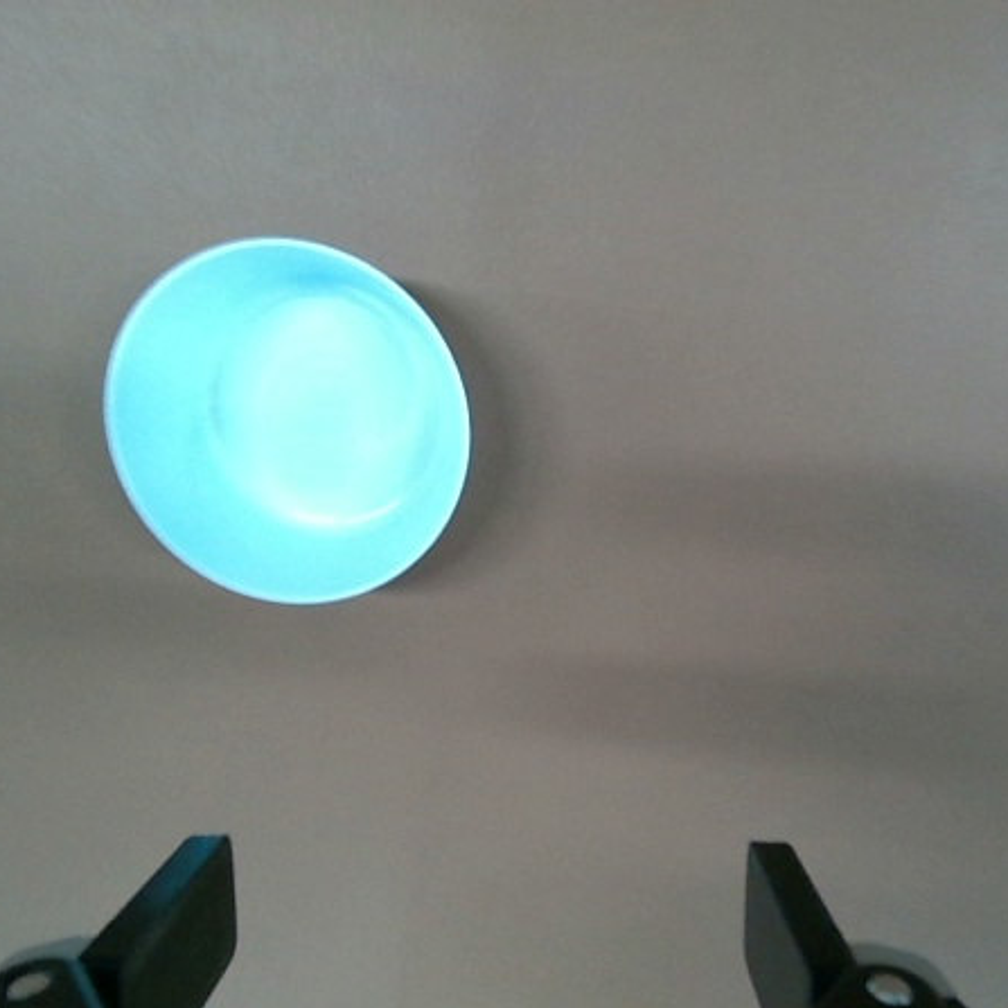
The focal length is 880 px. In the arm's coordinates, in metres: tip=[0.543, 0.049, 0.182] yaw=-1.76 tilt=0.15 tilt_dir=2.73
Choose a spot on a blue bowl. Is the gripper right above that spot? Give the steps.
Blue bowl: pixel (287, 416)
Spot straight below the gripper: (538, 574)
Error right in the picture ≈ -0.091 m
Error up in the picture ≈ 0.064 m
Picture right, in the arm's axes = (cos(yaw), sin(yaw)) = (cos(-1.76), sin(-1.76)) = (-0.188, -0.982)
Picture up, in the arm's axes = (-sin(yaw), cos(yaw)) = (0.982, -0.188)
Move = error right × picture right + error up × picture up = -0.091 × (-0.188, -0.982) + 0.064 × (0.982, -0.188) = (0.080, 0.077) m
Target = tip + move = (0.543, 0.049) + (0.080, 0.077) = (0.623, 0.126) m
Length of the move = √(0.080² + 0.077²) = 0.111 m
Lined up (within 0.02 m)? 0.111 ≥ 0.02, so no
